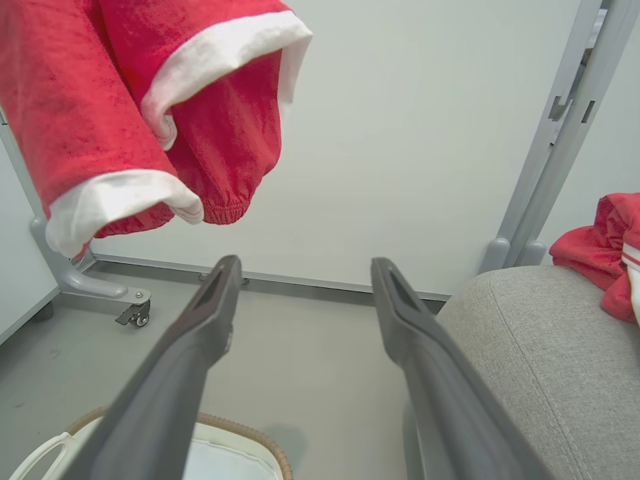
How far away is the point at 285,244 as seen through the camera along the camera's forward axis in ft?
2.467

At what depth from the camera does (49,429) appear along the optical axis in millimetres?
523

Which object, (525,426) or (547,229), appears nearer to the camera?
(525,426)

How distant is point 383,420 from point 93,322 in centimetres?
68.6

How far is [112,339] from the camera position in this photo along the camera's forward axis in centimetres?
69.9

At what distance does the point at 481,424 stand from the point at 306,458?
1.884 feet

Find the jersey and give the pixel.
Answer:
[68,101]

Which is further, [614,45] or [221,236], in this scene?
[221,236]

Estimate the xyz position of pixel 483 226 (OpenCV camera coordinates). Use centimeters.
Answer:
(32.8, -2.7, 68.4)

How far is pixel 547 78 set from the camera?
0.545 metres

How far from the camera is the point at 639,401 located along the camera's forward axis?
9.96 inches

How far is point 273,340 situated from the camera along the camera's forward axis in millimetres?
732

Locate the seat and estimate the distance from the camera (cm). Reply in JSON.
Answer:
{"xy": [534, 346], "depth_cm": 32.0}

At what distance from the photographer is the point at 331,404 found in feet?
2.008

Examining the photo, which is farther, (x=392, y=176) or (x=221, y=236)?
(x=221, y=236)

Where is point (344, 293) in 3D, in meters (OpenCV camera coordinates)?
(0.064, 0.144, 0.882)

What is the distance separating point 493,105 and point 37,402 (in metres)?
0.989

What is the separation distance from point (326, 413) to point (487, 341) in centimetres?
35.9

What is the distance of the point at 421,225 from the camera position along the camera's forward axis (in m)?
0.696
